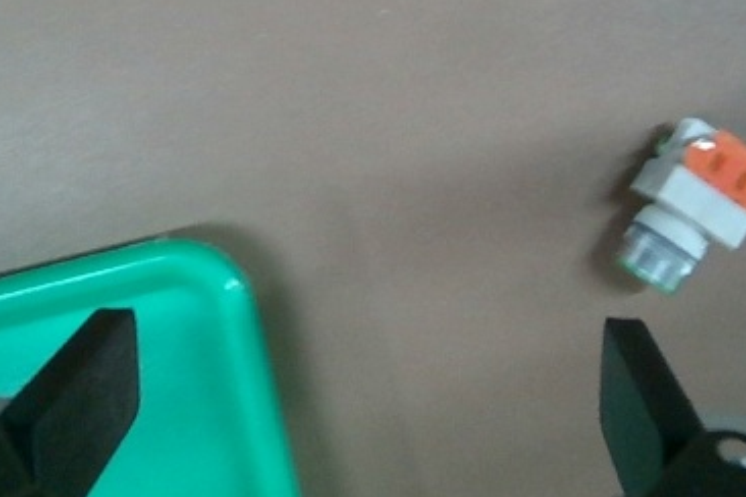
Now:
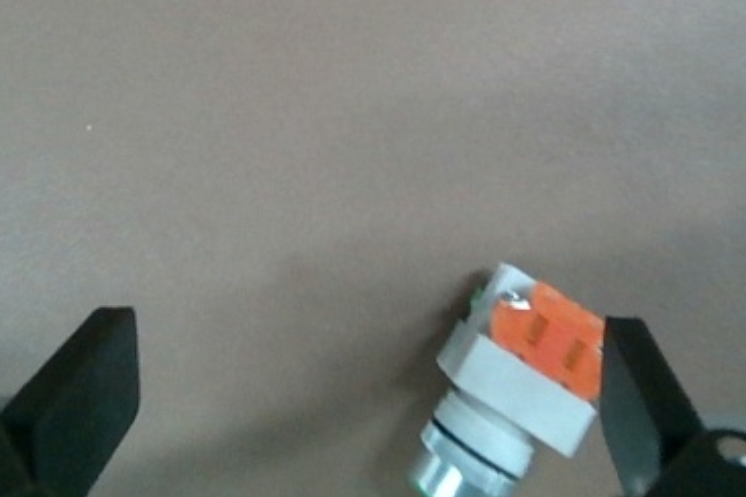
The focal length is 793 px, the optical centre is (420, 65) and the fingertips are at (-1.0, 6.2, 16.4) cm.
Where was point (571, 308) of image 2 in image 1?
[742, 149]
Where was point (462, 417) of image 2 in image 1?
[661, 219]
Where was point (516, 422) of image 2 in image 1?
[701, 224]
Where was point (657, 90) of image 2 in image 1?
out of view
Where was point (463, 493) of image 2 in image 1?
[660, 269]
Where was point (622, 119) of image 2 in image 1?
out of view
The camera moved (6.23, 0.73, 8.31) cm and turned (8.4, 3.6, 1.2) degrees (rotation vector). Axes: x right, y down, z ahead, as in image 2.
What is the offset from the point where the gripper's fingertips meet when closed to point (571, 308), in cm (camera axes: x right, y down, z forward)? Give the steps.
Match in image 1: (742, 149)
Lens distortion: small
Corrected for the turn = (742, 149) rotated by (-8.4, -3.6, -1.2) degrees = (696, 260)
Parallax in x = 696 - 571 = 125 px
Pixels from centre = 696 - 420 = 276 px
Depth = (focal length * move right - pixels from centre * move ahead) / parallax = (793 * 6.23 - 276 * 8.31) / 125 = (4940.39 - 2293.56) / 125 = 2646.83 / 125 = 21.2 cm
Right of the camera = (x - centre x) * depth / focal length = (571 - 420) * 21.2 / 793 = 4.0 cm
Down from the camera = (y - centre y) * depth / focal length = (308 - 65) * 21.2 / 793 = 6.5 cm
From the fingertips = (right, down, depth) - fingertips = (4.0, 6.5, 21.2) - (-1.0, 6.2, 16.4) = (5.0, 0.3, 4.8) cm
Would closing now pinch that exact spot? no
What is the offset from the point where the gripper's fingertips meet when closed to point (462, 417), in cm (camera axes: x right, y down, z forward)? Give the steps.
Match in image 1: (661, 219)
Lens distortion: small
Corrected for the turn = (661, 219) rotated by (-8.4, -3.6, -1.2) degrees = (620, 335)
Parallax in x = 620 - 462 = 158 px
Pixels from centre = 620 - 420 = 200 px
Depth = (focal length * move right - pixels from centre * move ahead) / parallax = (793 * 6.23 - 200 * 8.31) / 158 = (4940.39 - 1662) / 158 = 3278.39 / 158 = 20.7 cm
Right of the camera = (x - centre x) * depth / focal length = (462 - 420) * 20.7 / 793 = 1.1 cm
Down from the camera = (y - centre y) * depth / focal length = (417 - 65) * 20.7 / 793 = 9.2 cm
From the fingertips = (right, down, depth) - fingertips = (1.1, 9.2, 20.7) - (-1.0, 6.2, 16.4) = (2.1, 3.0, 4.3) cm
Would closing now pinch that exact spot? no
